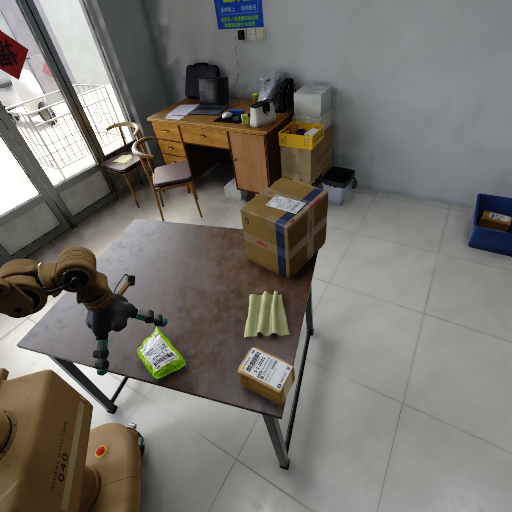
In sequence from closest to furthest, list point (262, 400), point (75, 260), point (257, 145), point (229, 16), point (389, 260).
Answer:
point (75, 260)
point (262, 400)
point (389, 260)
point (257, 145)
point (229, 16)

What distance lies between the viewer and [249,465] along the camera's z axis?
138.4cm

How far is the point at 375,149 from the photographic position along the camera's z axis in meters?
2.654

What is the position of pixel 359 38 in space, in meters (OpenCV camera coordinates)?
(0.752, -1.580, 2.214)

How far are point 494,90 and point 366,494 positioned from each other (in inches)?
97.92

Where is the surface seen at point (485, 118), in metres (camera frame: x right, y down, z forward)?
(1.609, -0.964, 2.137)

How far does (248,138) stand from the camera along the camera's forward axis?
2.418 metres

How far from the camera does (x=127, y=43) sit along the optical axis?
2884 mm

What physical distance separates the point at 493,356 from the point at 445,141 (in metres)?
1.603

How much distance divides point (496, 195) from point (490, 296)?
986 mm

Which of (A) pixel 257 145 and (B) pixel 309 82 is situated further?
(B) pixel 309 82

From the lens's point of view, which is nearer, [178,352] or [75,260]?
[75,260]

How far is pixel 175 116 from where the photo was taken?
2.771 metres

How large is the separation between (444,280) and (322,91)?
1.681 metres

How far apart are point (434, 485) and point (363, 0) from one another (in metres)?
2.804

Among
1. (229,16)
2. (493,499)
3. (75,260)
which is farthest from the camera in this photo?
(229,16)

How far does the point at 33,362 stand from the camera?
1.909 meters

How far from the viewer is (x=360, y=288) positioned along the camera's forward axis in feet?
6.757

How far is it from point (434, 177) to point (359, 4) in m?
1.404

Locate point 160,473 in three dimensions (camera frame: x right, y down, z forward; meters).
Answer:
(-0.438, 0.998, 1.399)

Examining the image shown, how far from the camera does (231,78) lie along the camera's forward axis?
2919 mm

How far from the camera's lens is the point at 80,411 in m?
1.012
